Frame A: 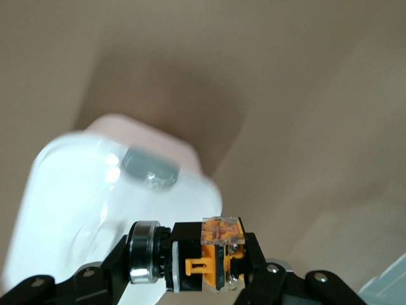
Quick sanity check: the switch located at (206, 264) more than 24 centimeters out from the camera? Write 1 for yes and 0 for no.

0

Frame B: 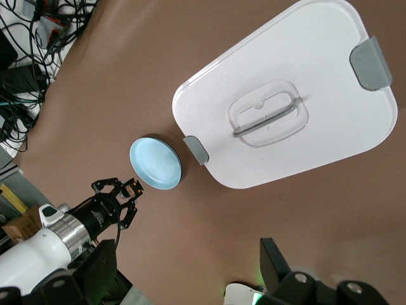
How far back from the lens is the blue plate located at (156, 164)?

78.3 centimeters.

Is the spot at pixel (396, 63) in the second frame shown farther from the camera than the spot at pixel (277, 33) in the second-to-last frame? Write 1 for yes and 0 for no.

1

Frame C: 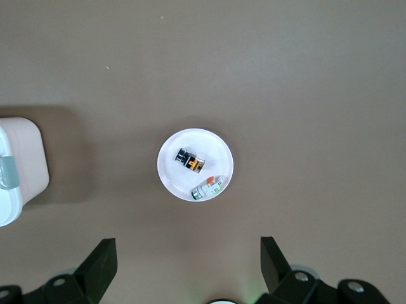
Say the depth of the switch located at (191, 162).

57.5 centimeters.

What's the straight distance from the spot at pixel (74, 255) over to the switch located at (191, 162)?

44.8 centimeters.

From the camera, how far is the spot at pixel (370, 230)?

63.2 centimeters.

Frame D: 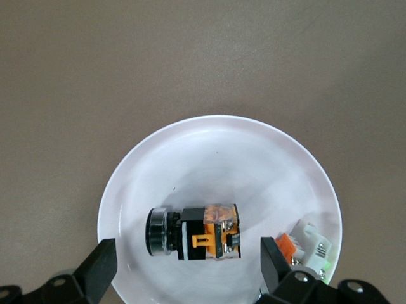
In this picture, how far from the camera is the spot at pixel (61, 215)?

20.7 centimeters.

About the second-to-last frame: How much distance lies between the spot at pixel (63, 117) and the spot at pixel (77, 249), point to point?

37.2 centimeters.

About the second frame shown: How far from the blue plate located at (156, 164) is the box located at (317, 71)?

55.9 centimeters.

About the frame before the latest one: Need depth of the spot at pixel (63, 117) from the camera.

59.9 centimeters.

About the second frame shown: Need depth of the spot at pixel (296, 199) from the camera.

64.4 centimeters.

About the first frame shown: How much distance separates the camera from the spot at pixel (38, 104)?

39.1 centimeters.

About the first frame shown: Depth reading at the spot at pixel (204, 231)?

13.6 centimeters.

